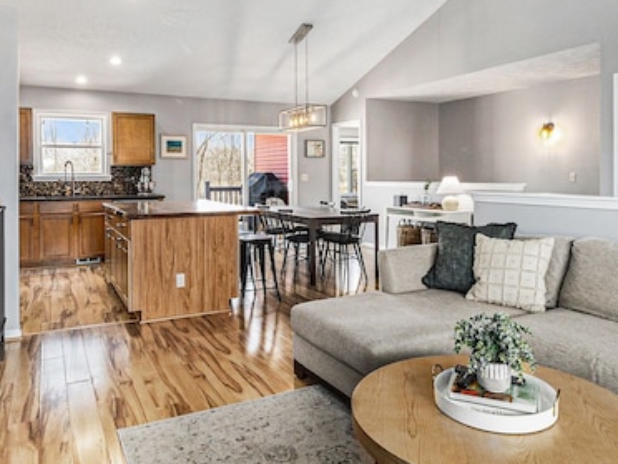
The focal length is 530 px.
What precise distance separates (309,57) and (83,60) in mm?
2895

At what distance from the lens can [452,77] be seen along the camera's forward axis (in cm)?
636

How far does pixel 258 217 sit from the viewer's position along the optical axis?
632 centimetres

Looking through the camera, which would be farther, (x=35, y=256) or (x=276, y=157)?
(x=276, y=157)

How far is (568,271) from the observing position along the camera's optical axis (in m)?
3.06

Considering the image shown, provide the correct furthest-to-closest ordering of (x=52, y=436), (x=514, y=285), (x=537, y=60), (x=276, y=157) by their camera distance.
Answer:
(x=276, y=157) > (x=537, y=60) > (x=514, y=285) > (x=52, y=436)

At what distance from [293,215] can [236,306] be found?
123cm

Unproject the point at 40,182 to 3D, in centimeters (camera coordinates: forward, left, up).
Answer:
(743, 381, 72)

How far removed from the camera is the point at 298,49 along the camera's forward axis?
677cm

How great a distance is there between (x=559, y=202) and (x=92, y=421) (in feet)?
10.2

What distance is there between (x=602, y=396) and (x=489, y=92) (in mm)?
6319

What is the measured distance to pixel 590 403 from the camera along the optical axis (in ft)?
5.87

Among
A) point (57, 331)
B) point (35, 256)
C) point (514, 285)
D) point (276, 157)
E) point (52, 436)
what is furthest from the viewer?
point (276, 157)

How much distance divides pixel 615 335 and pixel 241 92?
673cm

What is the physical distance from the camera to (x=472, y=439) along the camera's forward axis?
5.16ft

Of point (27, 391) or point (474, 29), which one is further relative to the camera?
point (474, 29)

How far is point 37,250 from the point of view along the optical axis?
6.94 metres

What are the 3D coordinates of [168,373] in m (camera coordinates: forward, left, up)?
(3.28, 0.86, -0.86)

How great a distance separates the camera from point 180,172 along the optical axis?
8.15 meters

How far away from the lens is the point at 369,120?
26.5 feet

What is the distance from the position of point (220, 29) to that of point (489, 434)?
5511 millimetres

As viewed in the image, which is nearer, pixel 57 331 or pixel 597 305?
pixel 597 305

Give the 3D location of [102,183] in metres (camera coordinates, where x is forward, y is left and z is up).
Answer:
(7.79, 3.08, 0.73)
